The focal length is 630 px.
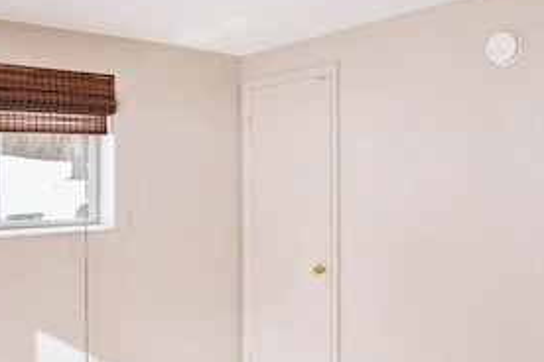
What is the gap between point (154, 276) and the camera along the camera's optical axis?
390 cm

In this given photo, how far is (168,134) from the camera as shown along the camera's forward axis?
395cm

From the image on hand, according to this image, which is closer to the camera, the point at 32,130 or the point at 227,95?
the point at 32,130

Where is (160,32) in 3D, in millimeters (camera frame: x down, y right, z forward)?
(-869, -658, 3618)

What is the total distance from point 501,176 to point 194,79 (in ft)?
6.73

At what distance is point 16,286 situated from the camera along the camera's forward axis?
3.35 metres

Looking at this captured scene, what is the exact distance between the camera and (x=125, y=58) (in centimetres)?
376

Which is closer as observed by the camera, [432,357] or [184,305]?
[432,357]

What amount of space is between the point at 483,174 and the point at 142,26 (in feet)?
6.43

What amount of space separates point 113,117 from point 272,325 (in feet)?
5.47

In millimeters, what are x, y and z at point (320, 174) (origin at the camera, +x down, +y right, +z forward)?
(-42, 272, 3703)

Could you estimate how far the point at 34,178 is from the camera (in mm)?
3570

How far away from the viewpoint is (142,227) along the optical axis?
3.85 m

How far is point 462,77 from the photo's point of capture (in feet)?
9.78

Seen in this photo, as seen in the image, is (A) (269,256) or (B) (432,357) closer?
(B) (432,357)

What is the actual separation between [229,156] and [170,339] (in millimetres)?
1256

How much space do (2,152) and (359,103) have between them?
2.01 metres

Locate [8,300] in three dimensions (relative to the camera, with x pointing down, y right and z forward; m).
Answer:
(0.65, -1.43, 3.33)

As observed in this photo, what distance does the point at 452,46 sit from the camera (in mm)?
3024

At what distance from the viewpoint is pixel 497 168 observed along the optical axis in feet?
9.33

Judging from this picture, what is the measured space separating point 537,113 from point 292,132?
60.3 inches
